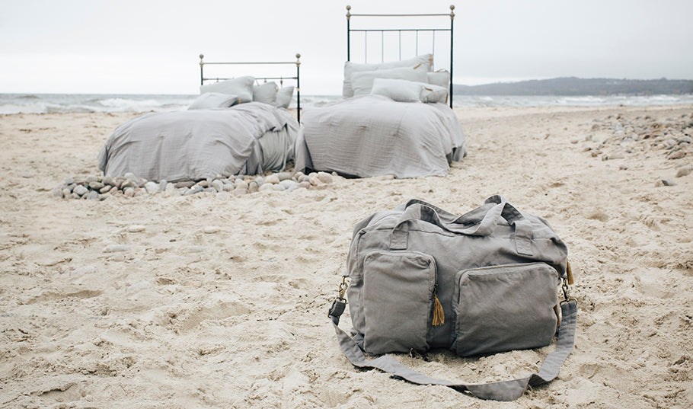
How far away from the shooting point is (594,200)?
2436 mm

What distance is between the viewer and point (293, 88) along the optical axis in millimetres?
5406

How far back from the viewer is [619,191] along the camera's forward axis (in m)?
2.54

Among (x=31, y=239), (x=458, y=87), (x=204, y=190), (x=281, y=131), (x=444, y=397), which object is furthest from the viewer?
(x=458, y=87)

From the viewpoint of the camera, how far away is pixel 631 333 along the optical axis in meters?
1.21

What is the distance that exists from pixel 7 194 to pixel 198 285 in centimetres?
229

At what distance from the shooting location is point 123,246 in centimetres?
204

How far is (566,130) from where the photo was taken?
5.56 m

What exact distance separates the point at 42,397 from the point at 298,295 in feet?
2.52

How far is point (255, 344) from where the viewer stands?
1.26 metres

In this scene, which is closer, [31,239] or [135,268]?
[135,268]

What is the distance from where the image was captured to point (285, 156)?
4.14 metres

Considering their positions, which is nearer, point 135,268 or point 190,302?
point 190,302

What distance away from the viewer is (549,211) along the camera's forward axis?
234 cm

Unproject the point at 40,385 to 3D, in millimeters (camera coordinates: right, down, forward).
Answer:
(-689, 407, 1039)

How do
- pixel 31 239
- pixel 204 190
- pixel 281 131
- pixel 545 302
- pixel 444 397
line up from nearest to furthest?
1. pixel 444 397
2. pixel 545 302
3. pixel 31 239
4. pixel 204 190
5. pixel 281 131

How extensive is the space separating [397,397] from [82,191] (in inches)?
108

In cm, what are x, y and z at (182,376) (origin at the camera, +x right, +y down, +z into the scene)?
(-39, 41, 110)

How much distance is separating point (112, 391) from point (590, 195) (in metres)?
2.44

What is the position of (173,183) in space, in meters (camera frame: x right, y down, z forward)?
(-1.24, -0.15, 3.30)

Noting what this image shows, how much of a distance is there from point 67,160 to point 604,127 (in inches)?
225

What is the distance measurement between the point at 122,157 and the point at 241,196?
1.20 meters
